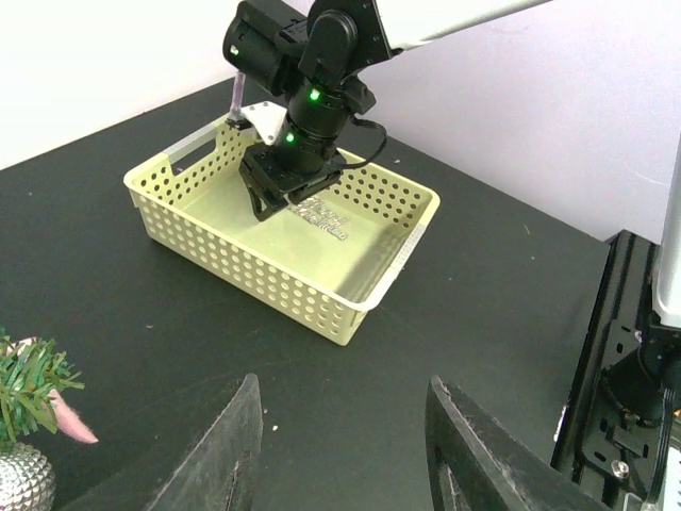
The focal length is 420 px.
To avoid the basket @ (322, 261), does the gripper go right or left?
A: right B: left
A
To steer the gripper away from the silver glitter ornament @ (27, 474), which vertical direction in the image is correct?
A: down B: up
B
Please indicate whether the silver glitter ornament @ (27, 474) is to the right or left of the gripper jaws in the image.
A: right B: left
B
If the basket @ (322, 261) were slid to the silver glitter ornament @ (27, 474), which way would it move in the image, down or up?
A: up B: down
B
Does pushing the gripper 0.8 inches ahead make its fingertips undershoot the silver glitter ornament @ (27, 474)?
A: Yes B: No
A
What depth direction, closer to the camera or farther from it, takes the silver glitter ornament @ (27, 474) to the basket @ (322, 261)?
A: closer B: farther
B
